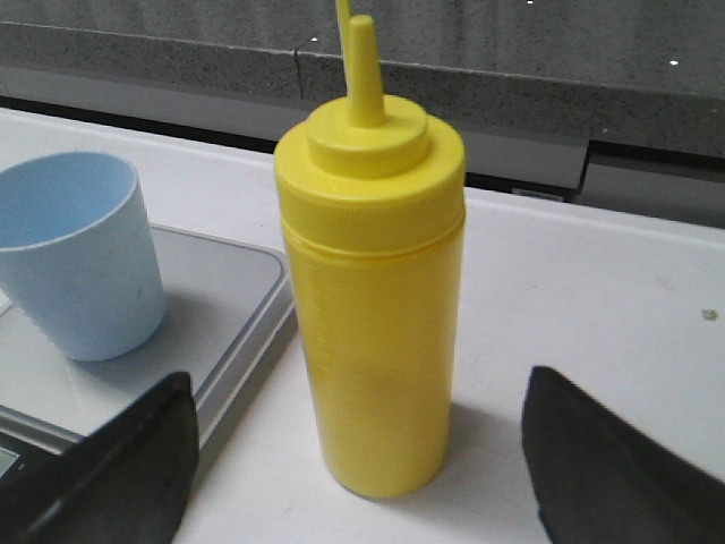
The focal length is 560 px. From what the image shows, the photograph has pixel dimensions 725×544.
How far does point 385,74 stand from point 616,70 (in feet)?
0.508

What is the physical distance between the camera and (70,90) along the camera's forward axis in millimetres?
556

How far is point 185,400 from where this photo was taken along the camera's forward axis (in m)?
0.102

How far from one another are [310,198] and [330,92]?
0.993 ft

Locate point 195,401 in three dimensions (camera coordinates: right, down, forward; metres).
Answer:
(-0.031, 0.027, 0.108)

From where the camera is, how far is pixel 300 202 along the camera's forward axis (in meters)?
0.162

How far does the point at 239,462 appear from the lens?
271mm

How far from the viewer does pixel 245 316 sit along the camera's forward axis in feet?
0.975

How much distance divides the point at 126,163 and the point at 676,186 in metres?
0.356

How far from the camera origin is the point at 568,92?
365 millimetres

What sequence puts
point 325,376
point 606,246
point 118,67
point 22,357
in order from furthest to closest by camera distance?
1. point 118,67
2. point 606,246
3. point 22,357
4. point 325,376

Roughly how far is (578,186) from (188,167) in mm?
324

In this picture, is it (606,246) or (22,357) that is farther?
(606,246)

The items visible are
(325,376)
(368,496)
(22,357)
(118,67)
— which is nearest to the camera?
(325,376)

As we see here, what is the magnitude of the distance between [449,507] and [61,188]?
0.235 metres

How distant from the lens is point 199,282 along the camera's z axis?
0.319m

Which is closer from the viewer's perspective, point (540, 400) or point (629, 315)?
point (540, 400)

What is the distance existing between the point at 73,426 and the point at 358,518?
0.444ft

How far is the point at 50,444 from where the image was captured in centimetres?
26.0

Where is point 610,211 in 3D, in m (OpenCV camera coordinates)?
(0.184, -0.035, 0.411)

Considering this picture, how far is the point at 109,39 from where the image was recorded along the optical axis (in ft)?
1.609

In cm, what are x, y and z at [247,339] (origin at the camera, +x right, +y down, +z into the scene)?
(-5.7, 4.1, 28.7)

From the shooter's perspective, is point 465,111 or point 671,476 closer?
point 671,476
